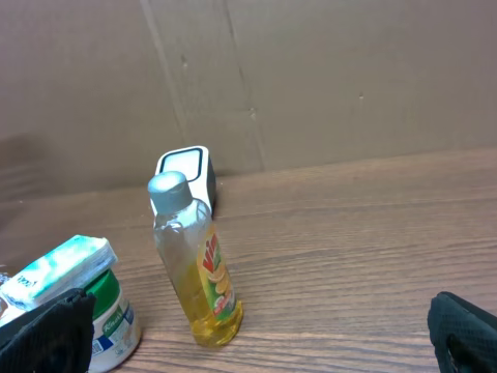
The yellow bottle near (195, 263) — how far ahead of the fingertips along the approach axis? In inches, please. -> 6.0 in.
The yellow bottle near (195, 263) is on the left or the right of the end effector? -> Left.
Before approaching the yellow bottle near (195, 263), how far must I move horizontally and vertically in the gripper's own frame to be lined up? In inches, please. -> 2.5 in left and 4.1 in down.
